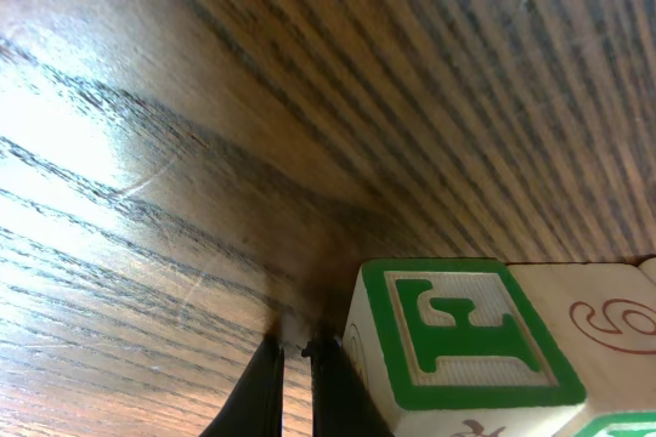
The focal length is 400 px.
Q: How far should you strafe to line up with the pale yellow block located at (626, 356)? No need to be exact.
A: 6 centimeters to the right
Q: tell me up or down in the wrist image to point at the pale yellow block located at (626, 356)
A: up
